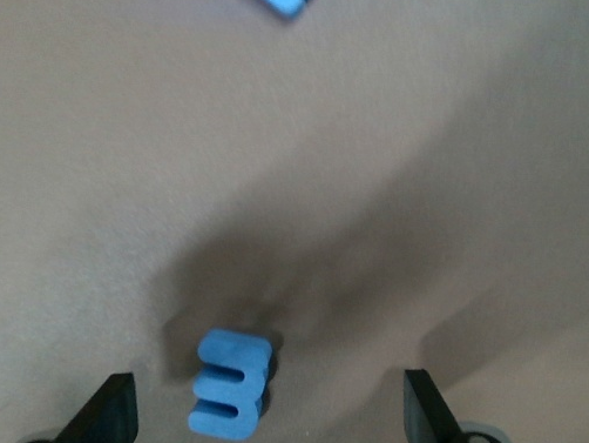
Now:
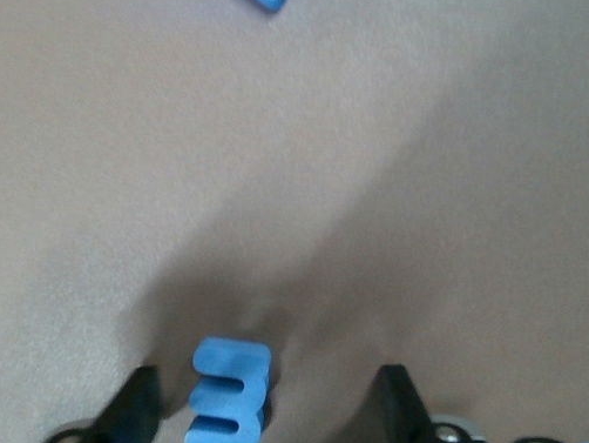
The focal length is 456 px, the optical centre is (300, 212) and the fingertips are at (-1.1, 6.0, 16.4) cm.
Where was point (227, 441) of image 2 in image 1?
[226, 424]
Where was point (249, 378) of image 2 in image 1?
[249, 370]
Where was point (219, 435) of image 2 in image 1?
[220, 418]
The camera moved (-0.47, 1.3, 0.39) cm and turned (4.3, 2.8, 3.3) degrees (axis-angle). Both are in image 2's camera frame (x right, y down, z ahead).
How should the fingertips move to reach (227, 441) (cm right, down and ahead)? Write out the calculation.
Match in image 1: (226, 424)
Lens distortion: small
Corrected for the turn = (226, 424) rotated by (-4.3, -2.8, -3.3) degrees = (214, 474)
Disparity in y = 474 - 441 = 33 px
Pixels from centre = 474 - 212 = 262 px
Depth = (focal length * move down - pixels from centre * move ahead) / disparity = (456 * 1.3 - 262 * 0.39) / 33 = (592.8 - 102.18) / 33 = 490.62 / 33 = 14.9 cm
Right of the camera = (x - centre x) * depth / focal length = (227 - 300) * 14.9 / 456 = -2.4 cm
Down from the camera = (y - centre y) * depth / focal length = (441 - 212) * 14.9 / 456 = 7.5 cm
From the fingertips = (right, down, depth) - fingertips = (-2.4, 7.5, 14.9) - (-1.1, 6.0, 16.4) = (-1.3, 1.5, -1.5) cm
Between the fingers? maybe
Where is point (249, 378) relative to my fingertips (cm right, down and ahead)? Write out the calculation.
Match in image 1: (249, 370)
Lens distortion: small
Corrected for the turn = (249, 370) rotated by (-4.3, -2.8, -3.3) degrees = (235, 414)
Disparity in y = 414 - 378 = 36 px
Pixels from centre = 414 - 212 = 202 px
Depth = (focal length * move down - pixels from centre * move ahead) / disparity = (456 * 1.3 - 202 * 0.39) / 36 = (592.8 - 78.78) / 36 = 514.02 / 36 = 14.3 cm
Right of the camera = (x - centre x) * depth / focal length = (249 - 300) * 14.3 / 456 = -1.6 cm
Down from the camera = (y - centre y) * depth / focal length = (378 - 212) * 14.3 / 456 = 5.2 cm
From the fingertips = (right, down, depth) - fingertips = (-1.6, 5.2, 14.3) - (-1.1, 6.0, 16.4) = (-0.5, -0.8, -2.1) cm
Between the fingers? yes
